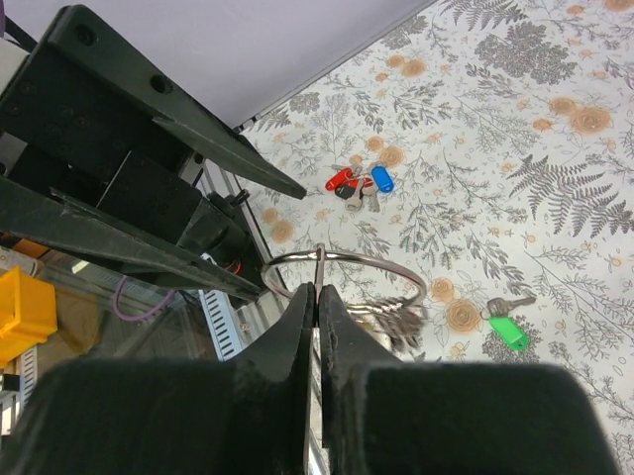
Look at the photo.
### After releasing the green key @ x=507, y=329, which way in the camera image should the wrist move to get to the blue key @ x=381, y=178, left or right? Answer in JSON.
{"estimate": "left"}

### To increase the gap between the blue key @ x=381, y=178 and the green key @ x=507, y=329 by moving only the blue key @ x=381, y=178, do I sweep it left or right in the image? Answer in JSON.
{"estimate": "left"}

